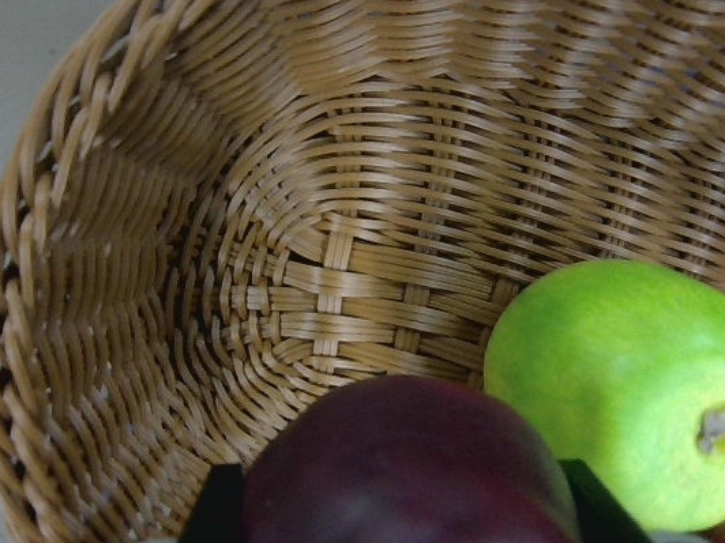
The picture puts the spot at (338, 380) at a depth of 229 millimetres.
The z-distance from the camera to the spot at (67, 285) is 169 millimetres.
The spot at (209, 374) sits 225 millimetres from the camera.
